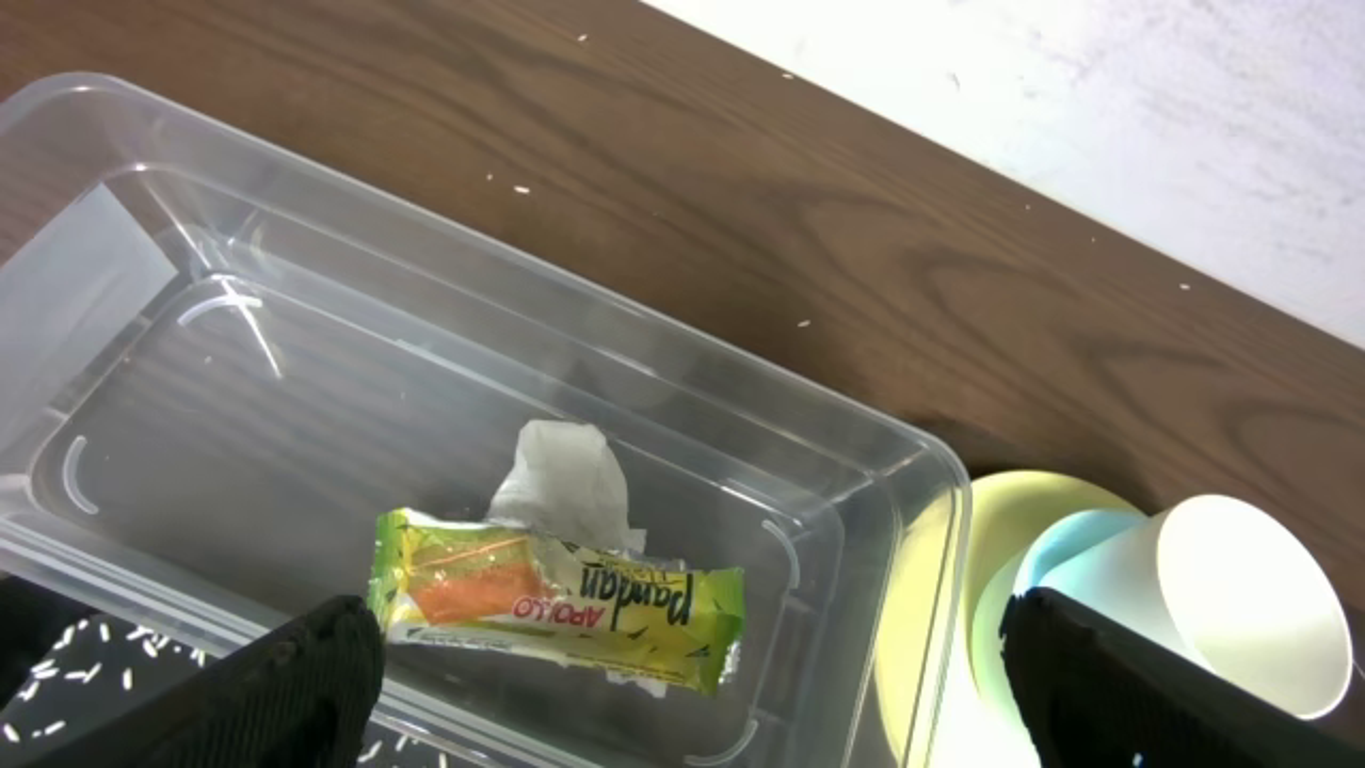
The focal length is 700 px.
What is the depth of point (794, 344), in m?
0.356
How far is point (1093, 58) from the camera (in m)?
0.368
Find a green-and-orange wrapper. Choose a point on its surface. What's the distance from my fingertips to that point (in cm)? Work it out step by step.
Where the fingertips would meet: at (681, 630), depth ≈ 9.5 cm
Green-and-orange wrapper: at (480, 585), depth ≈ 24.2 cm
Forward = object depth − fingertip depth = 24.2 − 9.5 = 14.7 cm
Right of the fingertips ≈ -7.2 cm
Down from the fingertips ≈ 3.6 cm
Total distance = √(forward² + right² + down²) = √(14.7² + (-7.2)² + 3.6²) = 16.8 cm
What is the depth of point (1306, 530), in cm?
37.6
